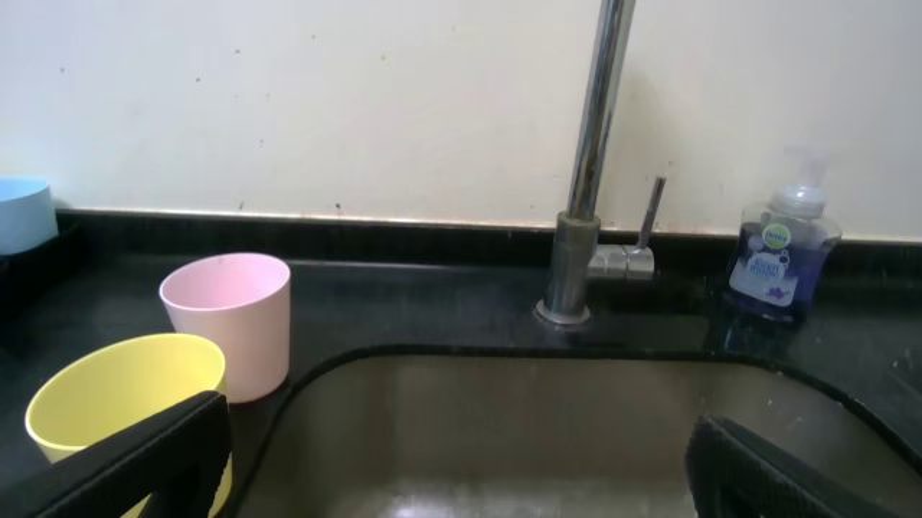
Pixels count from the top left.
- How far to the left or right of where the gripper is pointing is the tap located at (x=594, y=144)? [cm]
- It's 7.2 centimetres right.
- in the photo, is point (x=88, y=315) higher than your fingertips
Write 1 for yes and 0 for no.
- 1.
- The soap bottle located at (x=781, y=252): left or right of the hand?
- The answer is right.
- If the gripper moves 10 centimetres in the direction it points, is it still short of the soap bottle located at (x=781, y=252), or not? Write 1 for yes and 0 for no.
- 1
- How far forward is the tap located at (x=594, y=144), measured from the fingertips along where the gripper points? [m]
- 0.240 metres more.
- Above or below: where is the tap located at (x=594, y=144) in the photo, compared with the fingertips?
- The tap located at (x=594, y=144) appears above the fingertips in the photo.
